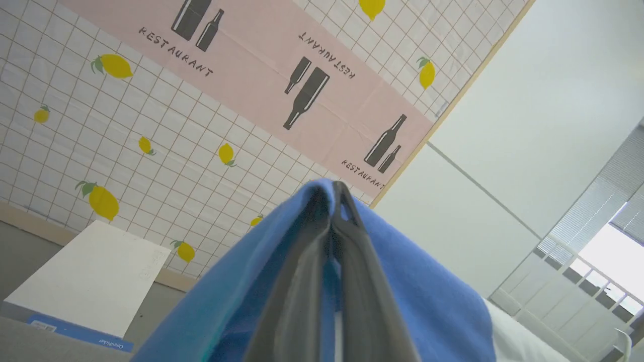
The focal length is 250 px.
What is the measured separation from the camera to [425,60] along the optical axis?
69.0cm

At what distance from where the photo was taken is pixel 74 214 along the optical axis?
26.37 inches

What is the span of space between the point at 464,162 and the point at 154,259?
3.958 ft

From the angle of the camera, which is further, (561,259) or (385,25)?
(561,259)

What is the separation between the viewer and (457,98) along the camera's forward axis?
75.3 cm

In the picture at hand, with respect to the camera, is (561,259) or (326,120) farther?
(561,259)

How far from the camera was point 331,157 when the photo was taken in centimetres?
74.6

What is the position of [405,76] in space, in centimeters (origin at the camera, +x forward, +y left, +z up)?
(69.7, -24.4, 27.2)

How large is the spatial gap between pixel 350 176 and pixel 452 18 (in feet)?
1.707

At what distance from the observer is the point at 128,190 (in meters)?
0.673

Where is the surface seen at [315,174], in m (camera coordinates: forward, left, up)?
(0.751, 0.013, -0.006)

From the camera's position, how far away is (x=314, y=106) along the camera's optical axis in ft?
2.231

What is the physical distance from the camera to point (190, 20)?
556 mm

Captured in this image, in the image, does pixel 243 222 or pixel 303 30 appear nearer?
pixel 303 30

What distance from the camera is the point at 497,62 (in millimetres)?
897

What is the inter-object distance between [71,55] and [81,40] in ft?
0.136

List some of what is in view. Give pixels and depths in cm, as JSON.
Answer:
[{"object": "lemon-tiled wall", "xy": [166, 146], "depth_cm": 64.8}]

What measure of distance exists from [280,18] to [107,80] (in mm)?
435
